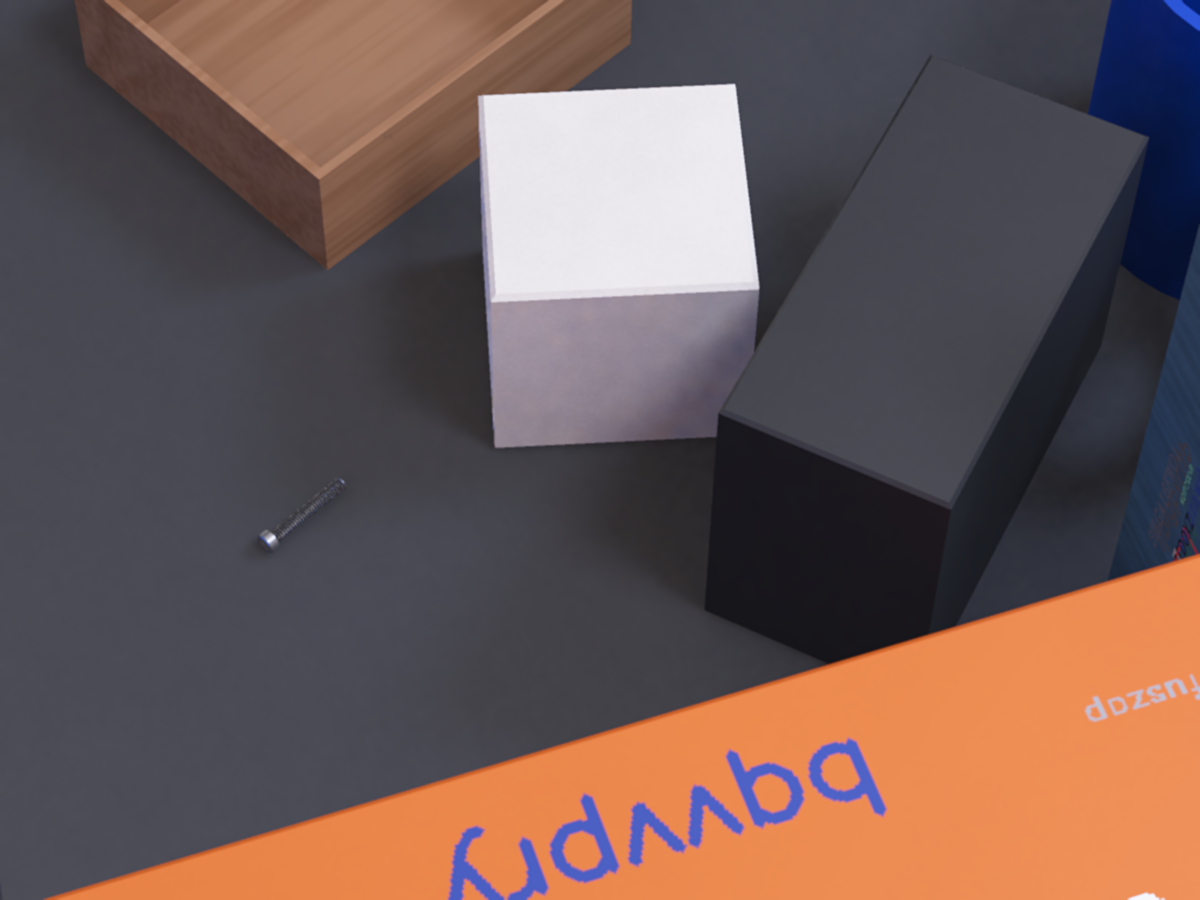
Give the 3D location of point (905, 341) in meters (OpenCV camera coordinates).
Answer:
(0.058, -0.020, 0.625)

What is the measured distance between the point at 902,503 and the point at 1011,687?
28.7 cm

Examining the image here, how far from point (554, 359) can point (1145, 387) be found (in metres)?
0.131

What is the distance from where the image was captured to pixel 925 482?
0.607 meters

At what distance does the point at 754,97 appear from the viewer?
2.468ft

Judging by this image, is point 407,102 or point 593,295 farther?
point 407,102

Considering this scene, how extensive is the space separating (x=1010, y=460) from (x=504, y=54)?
0.152 m

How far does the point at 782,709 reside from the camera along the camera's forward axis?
32.3 centimetres

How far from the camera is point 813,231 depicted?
2.397ft

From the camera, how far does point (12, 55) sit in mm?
757

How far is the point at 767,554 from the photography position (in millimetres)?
646

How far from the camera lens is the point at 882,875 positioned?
31.3 cm

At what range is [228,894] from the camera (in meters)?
0.311

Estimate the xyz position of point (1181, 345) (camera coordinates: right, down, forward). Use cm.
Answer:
(10.0, -1.8, 57.1)

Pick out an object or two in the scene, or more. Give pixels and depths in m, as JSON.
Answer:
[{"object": "box", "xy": [918, 368], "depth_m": 0.622}]

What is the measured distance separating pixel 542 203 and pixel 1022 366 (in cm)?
10.7

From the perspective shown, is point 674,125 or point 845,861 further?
point 674,125
